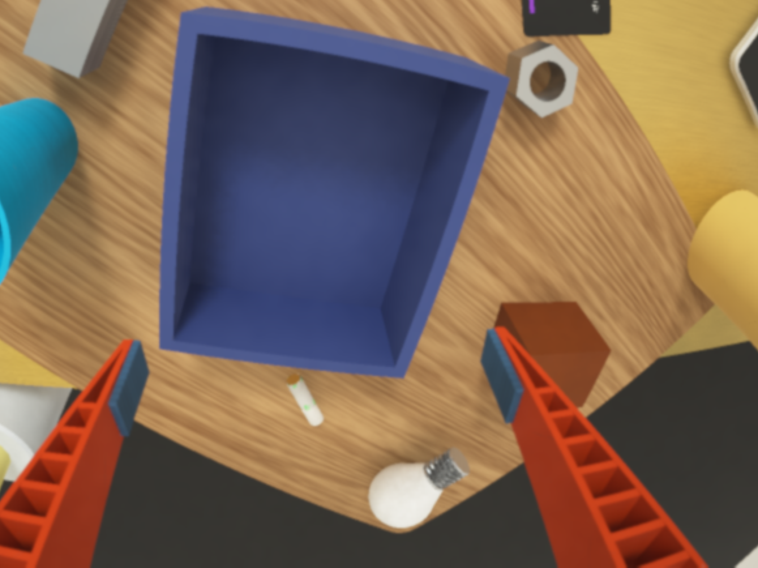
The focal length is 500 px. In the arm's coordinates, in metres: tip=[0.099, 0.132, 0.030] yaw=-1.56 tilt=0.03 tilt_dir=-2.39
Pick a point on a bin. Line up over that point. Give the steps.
Bin: at (313, 189)
Where the gripper would land: (304, 183)
Error right in the picture ≈ 0.004 m
Error up in the picture ≈ -0.004 m
Picture right, in the arm's axes = (cos(yaw), sin(yaw)) = (cos(-1.56), sin(-1.56)) = (0.011, -1.000)
Picture up, in the arm's axes = (-sin(yaw), cos(yaw)) = (1.000, 0.011)
Move = error right * picture right + error up * picture up = 0.004 * (0.011, -1.000) + (-0.004) * (1.000, 0.011) = (-0.004, -0.004) m
New position = tip + move = (0.099, 0.132) + (-0.004, -0.004) = (0.095, 0.128) m
Length of the move = sqrt((-0.004)^2 + (-0.004)^2) = 0.006 m
Lined up before the move (within 0.02 m)? 0.006 < 0.02, so yes
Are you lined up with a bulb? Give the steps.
Bulb: at (414, 487)
Where the gripper would land: (304, 183)
Error right in the picture ≈ 0.072 m
Error up in the picture ≈ -0.227 m
Picture right, in the arm's axes = (cos(yaw), sin(yaw)) = (cos(-1.56), sin(-1.56)) = (0.011, -1.000)
Picture up, in the arm's axes = (-sin(yaw), cos(yaw)) = (1.000, 0.011)
Move = error right * picture right + error up * picture up = 0.072 * (0.011, -1.000) + (-0.227) * (1.000, 0.011) = (-0.226, -0.074) m
New position = tip + move = (0.099, 0.132) + (-0.226, -0.074) = (-0.127, 0.058) m
Length of the move = sqrt((-0.226)^2 + (-0.074)^2) = 0.238 m
Lined up (within 0.02 m)? 0.238 >= 0.02, so no
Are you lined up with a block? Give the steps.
Block: at (84, 3)
Where the gripper would land: (304, 183)
Error right in the picture ≈ -0.091 m
Error up in the picture ≈ 0.100 m
Picture right, in the arm's axes = (cos(yaw), sin(yaw)) = (cos(-1.56), sin(-1.56)) = (0.011, -1.000)
Picture up, in the arm's axes = (-sin(yaw), cos(yaw)) = (1.000, 0.011)
Move = error right * picture right + error up * picture up = -0.091 * (0.011, -1.000) + 0.100 * (1.000, 0.011) = (0.099, 0.092) m
New position = tip + move = (0.099, 0.132) + (0.099, 0.092) = (0.198, 0.224) m
Length of the move = sqrt(0.099^2 + 0.092^2) = 0.135 m
Lined up (within 0.02 m)? 0.135 >= 0.02, so no
